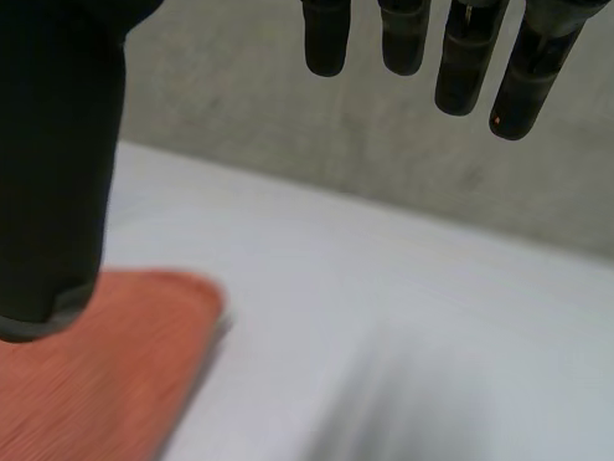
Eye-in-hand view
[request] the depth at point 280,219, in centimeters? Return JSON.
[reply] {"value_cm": 62.0}
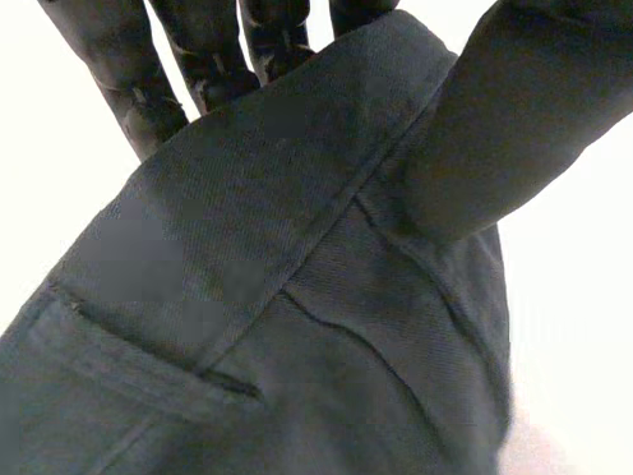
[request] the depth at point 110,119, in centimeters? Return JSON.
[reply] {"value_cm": 52.3}
